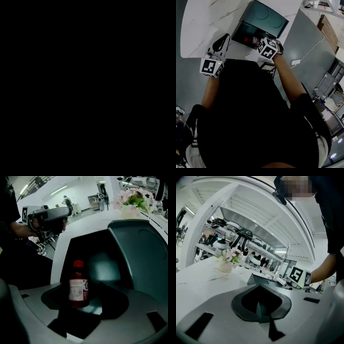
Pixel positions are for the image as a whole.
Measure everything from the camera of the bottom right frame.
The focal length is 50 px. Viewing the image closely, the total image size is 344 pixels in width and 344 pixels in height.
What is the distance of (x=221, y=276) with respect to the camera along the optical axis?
235 mm

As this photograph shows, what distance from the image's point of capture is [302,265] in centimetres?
313.2

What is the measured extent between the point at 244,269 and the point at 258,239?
0.730m

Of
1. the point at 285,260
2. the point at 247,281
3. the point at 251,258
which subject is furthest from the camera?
the point at 285,260

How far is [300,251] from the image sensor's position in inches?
106.92

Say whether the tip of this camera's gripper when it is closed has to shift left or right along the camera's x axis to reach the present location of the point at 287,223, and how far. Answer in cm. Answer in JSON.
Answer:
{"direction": "right", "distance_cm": 88.1}

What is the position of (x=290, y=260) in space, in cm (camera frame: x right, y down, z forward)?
(285.7, 1.2, 419.3)

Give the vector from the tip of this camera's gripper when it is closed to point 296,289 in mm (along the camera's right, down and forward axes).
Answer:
(150, 72, 60)

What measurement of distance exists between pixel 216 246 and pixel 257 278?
0.883m

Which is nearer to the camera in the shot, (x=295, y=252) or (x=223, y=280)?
(x=223, y=280)

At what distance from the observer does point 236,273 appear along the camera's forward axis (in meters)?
0.365

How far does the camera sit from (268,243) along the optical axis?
5.323 feet

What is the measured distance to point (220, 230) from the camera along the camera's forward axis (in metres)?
0.666

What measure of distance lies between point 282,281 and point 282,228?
3989mm

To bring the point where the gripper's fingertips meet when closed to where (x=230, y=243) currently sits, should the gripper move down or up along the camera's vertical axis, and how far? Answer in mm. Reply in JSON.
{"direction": "up", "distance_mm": 323}

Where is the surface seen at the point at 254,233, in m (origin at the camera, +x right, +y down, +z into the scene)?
(-0.165, -0.765, 1.329)

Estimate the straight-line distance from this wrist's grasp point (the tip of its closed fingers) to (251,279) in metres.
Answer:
0.188

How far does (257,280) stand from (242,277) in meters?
0.152

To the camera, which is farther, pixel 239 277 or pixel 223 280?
pixel 239 277

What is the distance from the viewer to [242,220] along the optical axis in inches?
34.11

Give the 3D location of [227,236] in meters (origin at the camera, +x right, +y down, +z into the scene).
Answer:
(-0.479, -0.351, 0.611)

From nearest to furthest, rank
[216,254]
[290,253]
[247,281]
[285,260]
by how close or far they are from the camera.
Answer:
[247,281] → [216,254] → [285,260] → [290,253]

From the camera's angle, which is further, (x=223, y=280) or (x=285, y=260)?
(x=285, y=260)

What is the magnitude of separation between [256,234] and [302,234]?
1562 millimetres

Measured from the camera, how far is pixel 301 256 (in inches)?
124.63

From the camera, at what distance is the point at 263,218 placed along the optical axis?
5.547ft

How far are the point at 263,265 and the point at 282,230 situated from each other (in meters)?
1.778
